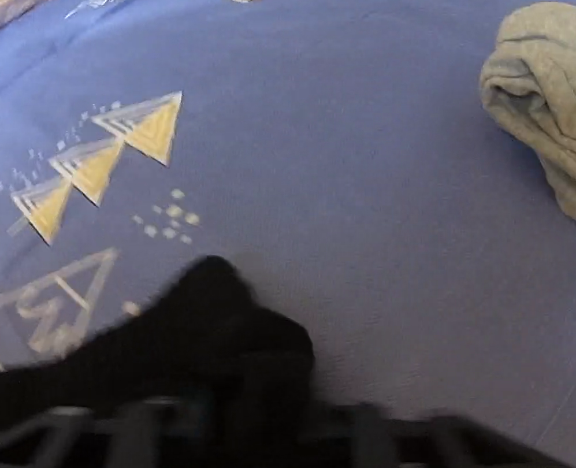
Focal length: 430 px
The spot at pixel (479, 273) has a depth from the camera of 17.1 centimetres.
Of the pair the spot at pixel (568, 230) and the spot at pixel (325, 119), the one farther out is the spot at pixel (325, 119).
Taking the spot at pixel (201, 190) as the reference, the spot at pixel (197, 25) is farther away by 11.3 centimetres.
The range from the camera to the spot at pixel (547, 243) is 17.5 centimetres.
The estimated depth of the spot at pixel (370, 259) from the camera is 18.1 centimetres.
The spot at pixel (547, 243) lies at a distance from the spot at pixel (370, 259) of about 8.6 centimetres.
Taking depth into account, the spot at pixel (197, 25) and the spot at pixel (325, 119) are 17.3 centimetres apart.
